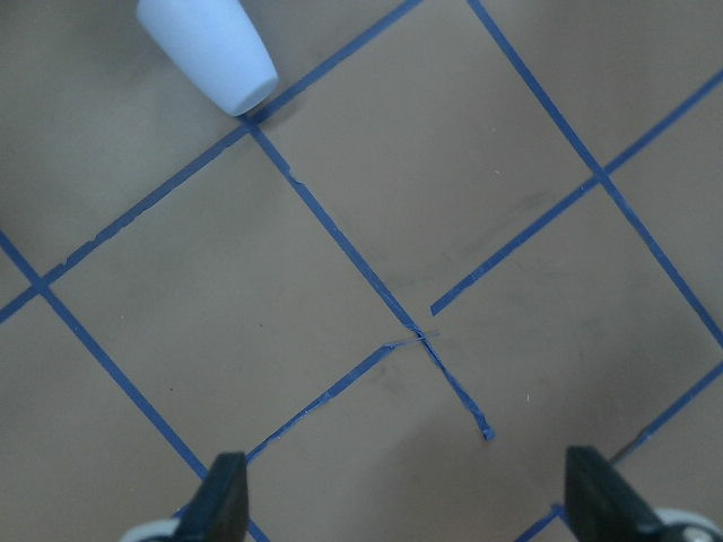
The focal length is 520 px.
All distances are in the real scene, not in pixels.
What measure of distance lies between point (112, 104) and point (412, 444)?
0.427m

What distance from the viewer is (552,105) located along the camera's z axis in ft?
1.681

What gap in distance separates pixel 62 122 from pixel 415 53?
33.1 cm

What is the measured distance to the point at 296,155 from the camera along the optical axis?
0.494 metres

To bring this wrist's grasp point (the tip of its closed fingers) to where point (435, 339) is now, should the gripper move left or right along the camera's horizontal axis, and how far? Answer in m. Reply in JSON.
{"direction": "right", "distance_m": 0.059}

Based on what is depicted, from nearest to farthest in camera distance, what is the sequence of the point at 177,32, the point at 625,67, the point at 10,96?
1. the point at 177,32
2. the point at 10,96
3. the point at 625,67

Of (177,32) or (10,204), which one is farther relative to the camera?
(10,204)

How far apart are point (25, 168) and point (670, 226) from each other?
620mm

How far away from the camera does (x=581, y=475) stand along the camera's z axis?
13.5cm

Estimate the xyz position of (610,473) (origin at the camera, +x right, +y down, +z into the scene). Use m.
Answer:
(0.060, 0.049, 0.127)

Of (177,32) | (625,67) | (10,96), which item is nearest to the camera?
(177,32)

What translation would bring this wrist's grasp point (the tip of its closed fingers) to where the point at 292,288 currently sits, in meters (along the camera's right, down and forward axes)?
(-0.080, -0.043, 0.338)

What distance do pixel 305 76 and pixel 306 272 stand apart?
0.605 ft

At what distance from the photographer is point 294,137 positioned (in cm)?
49.3

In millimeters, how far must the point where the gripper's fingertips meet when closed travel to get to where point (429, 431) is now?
373

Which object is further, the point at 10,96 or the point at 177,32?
the point at 10,96

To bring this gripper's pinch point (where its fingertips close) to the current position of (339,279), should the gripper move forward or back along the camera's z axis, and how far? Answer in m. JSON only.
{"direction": "forward", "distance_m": 0.342}

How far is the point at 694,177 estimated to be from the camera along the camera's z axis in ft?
1.729

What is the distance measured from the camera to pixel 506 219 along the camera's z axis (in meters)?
0.513

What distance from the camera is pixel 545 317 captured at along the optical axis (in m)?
0.521

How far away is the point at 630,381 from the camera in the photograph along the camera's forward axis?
53.2cm

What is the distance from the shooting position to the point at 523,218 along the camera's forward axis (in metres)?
0.515

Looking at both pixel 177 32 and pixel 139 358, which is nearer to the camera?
pixel 177 32

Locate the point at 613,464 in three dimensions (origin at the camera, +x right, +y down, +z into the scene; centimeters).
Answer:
(25.6, 19.6, 53.4)

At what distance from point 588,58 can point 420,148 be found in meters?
0.189

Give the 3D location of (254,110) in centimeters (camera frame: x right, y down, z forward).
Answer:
(-10.1, -15.2, 48.8)

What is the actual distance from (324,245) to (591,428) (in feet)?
1.069
